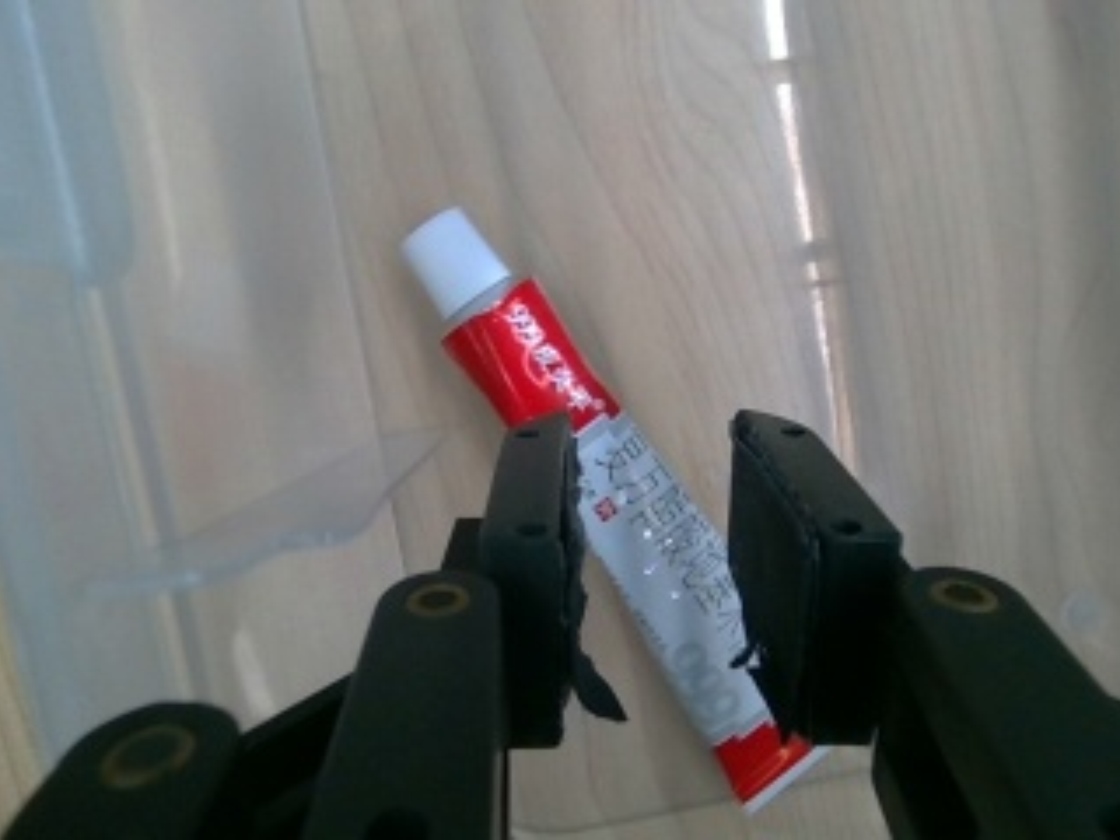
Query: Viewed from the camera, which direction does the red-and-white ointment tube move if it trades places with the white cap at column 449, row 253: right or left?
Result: Left
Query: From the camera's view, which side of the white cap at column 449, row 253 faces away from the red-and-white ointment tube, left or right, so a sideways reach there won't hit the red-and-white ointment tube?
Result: Left
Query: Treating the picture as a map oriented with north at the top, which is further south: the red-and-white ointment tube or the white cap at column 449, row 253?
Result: The red-and-white ointment tube
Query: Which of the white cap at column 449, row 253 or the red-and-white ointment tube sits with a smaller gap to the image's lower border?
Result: The red-and-white ointment tube
